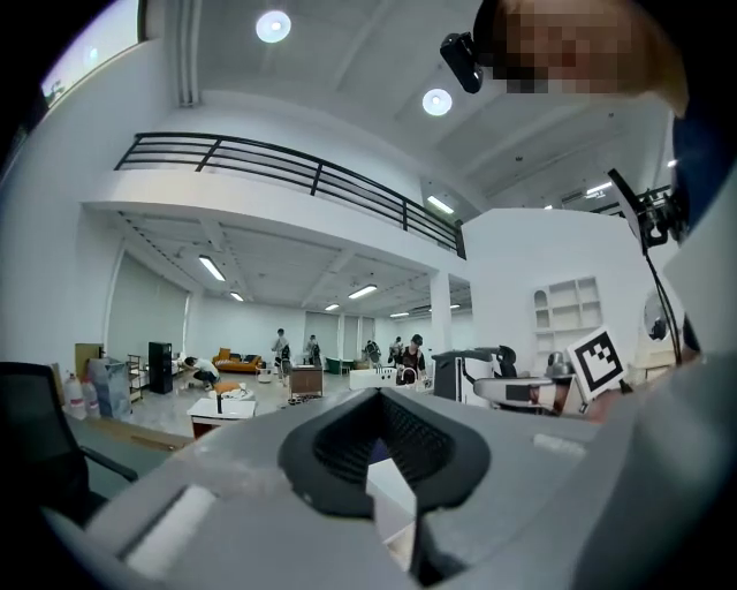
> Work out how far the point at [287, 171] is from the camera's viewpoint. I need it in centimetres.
approx. 181.8 cm
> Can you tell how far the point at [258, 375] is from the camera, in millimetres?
approx. 4336 mm
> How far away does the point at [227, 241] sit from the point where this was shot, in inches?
approx. 85.1 in
